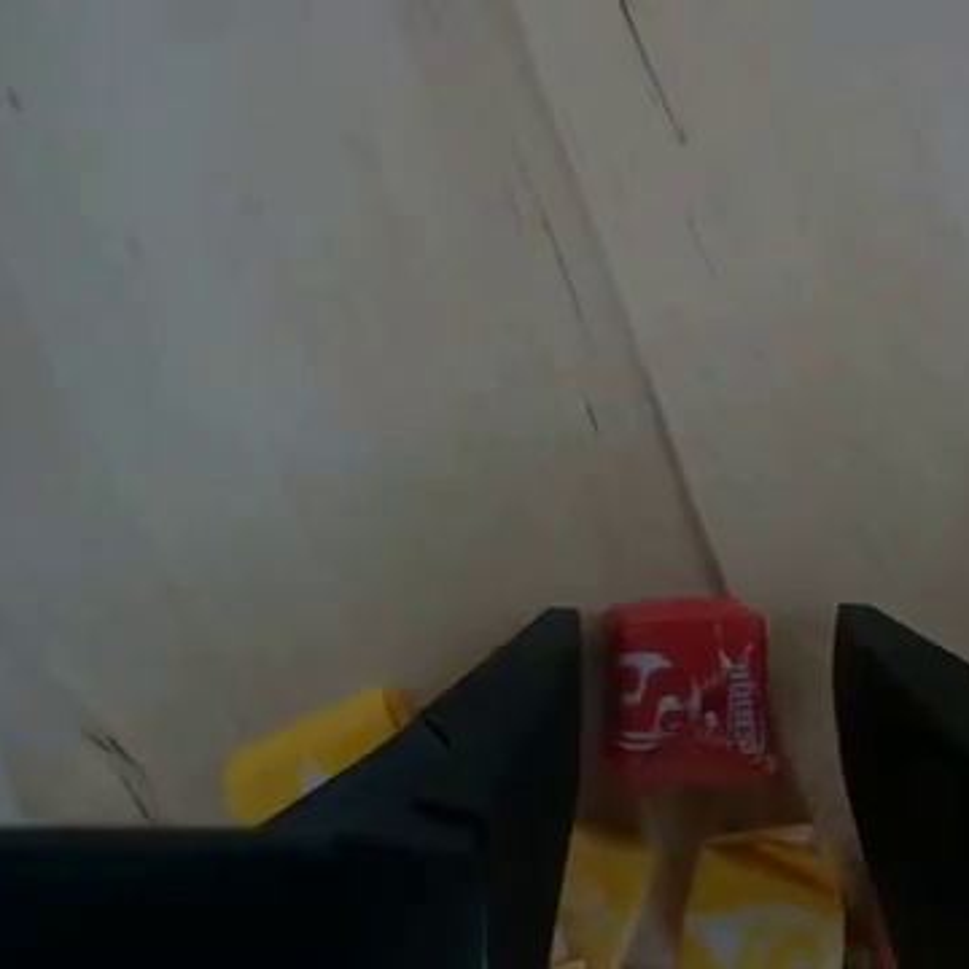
**how wide the red candy at column 690, row 671 is in metres? Use a full sentence.**
The span of the red candy at column 690, row 671 from edge to edge is 0.018 metres.

